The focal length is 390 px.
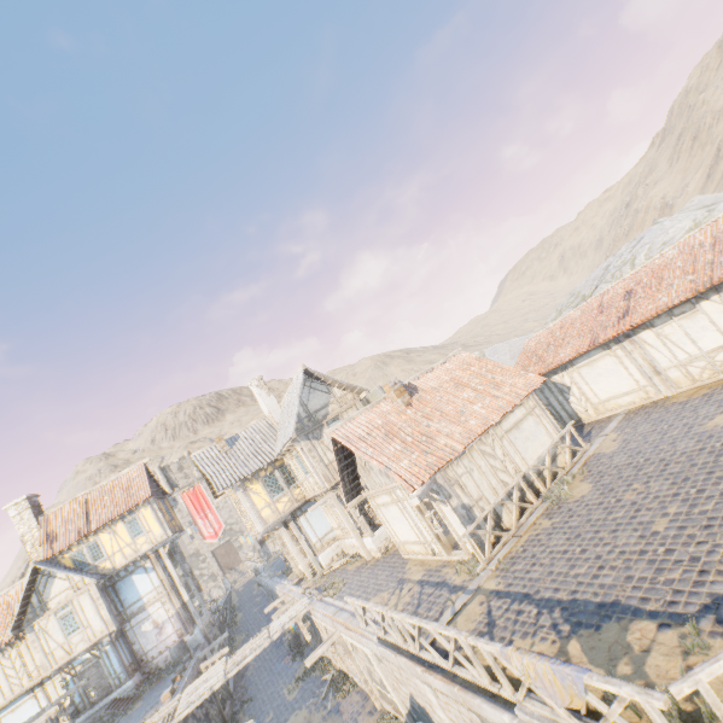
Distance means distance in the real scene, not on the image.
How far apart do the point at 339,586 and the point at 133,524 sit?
16.8 metres

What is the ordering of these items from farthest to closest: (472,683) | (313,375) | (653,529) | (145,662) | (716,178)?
(716,178)
(145,662)
(313,375)
(653,529)
(472,683)

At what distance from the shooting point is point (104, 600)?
24376mm

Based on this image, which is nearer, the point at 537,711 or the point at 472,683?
the point at 537,711

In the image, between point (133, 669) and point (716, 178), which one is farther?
point (716, 178)

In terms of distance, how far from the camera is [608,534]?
8.94 meters

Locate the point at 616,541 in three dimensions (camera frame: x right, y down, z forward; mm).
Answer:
(5737, 4065, 8533)

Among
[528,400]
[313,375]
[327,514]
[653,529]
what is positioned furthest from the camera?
[327,514]

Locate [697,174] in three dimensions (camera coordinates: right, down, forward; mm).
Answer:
(56916, -31549, 64173)

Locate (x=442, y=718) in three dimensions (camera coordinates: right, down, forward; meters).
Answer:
(1.99, 8.76, 9.37)

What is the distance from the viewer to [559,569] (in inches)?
351

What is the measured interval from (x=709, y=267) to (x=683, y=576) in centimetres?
1006

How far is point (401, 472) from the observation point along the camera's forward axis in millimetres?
12045

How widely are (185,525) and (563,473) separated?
58.6 meters

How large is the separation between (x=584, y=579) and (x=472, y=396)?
7.72 m

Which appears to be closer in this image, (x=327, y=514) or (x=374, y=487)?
(x=374, y=487)

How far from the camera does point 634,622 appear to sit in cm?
634

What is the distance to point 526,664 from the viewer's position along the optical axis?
537cm

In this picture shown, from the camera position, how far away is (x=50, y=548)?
24981 mm

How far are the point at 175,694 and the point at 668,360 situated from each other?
25985 mm

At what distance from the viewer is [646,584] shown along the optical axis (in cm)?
689

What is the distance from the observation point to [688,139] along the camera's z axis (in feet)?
253

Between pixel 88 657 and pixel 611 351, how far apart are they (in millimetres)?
32987
